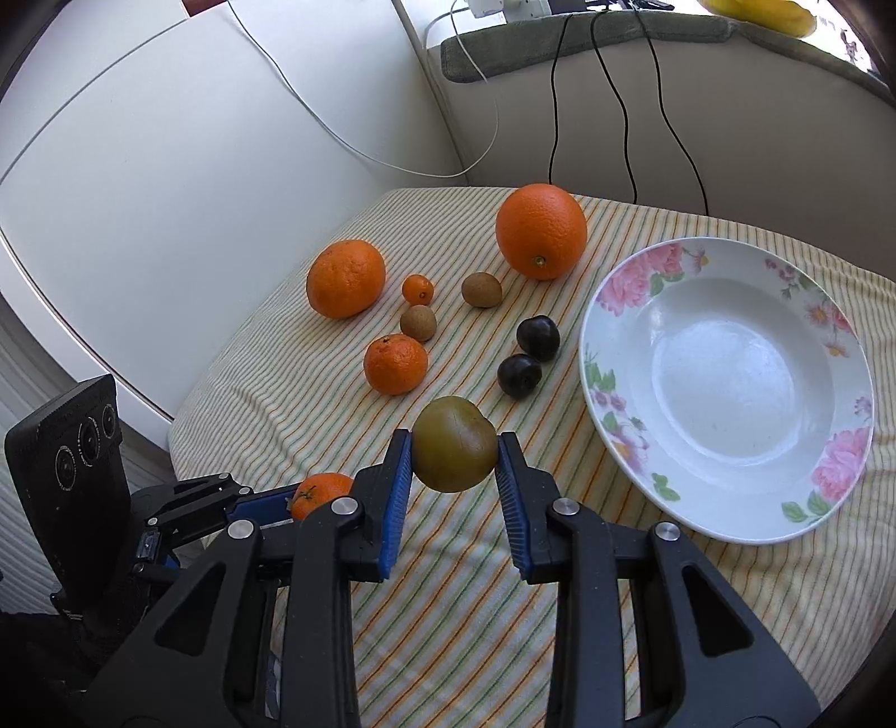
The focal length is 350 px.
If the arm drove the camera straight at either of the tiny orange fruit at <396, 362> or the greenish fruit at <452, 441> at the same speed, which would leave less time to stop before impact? the greenish fruit
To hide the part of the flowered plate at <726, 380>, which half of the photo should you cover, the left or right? right
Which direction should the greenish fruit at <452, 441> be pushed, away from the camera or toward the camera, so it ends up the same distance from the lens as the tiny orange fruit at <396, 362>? away from the camera
